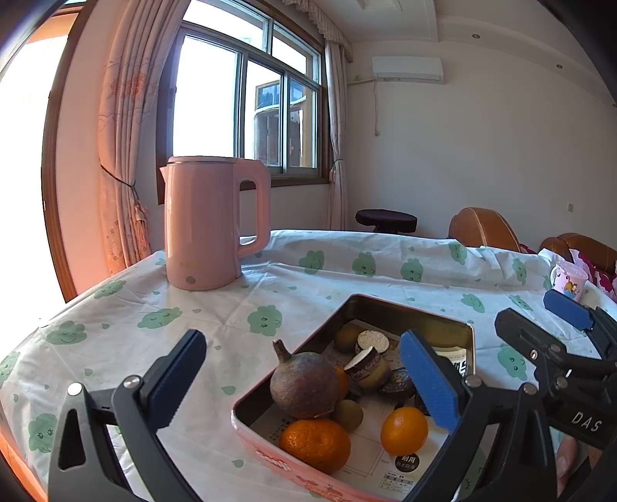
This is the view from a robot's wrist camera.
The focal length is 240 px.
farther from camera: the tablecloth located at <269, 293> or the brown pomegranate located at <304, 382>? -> the tablecloth
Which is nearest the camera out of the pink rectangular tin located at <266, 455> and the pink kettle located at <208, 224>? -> the pink rectangular tin
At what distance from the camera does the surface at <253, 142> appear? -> 1.499 m
